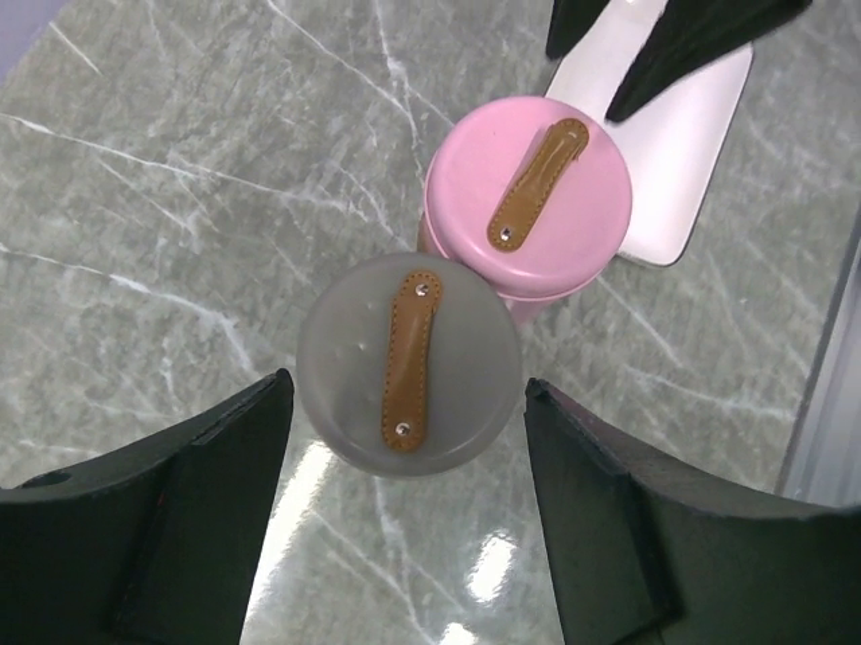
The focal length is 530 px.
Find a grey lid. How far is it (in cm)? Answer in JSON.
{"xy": [410, 363], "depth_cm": 23.0}
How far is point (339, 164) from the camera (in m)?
0.435
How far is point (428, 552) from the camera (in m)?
0.377
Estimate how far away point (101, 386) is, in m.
0.380
